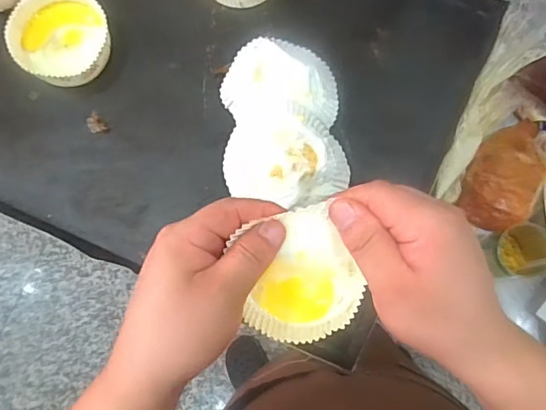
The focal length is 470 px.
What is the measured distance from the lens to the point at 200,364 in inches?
10.91

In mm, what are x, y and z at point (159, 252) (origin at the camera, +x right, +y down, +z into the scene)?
(-69, 30, 287)

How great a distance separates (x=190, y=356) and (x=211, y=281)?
0.047 m

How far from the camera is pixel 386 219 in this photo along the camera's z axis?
11.20 inches

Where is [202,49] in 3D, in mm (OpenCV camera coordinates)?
(-73, -158, 518)

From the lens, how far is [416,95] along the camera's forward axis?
0.496 m

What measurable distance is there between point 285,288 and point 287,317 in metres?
0.022

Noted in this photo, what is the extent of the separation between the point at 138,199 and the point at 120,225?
31mm

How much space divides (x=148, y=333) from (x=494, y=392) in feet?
0.694

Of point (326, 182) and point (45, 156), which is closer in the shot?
point (326, 182)

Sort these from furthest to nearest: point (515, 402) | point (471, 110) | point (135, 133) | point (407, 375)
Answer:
point (471, 110)
point (135, 133)
point (407, 375)
point (515, 402)

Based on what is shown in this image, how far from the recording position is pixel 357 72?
1.668ft

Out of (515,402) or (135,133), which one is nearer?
(515,402)

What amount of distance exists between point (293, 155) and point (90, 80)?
0.226 m

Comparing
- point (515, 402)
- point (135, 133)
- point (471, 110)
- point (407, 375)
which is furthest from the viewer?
point (471, 110)

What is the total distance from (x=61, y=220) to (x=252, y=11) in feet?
0.960

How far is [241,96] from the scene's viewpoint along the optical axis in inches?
19.13

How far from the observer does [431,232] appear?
268 mm

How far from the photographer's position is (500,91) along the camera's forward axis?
2.377 feet

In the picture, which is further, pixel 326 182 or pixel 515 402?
pixel 326 182

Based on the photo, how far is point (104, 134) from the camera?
502mm

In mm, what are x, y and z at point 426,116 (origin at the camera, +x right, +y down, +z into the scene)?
(160, -89, 499)

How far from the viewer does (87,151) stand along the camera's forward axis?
0.502 metres
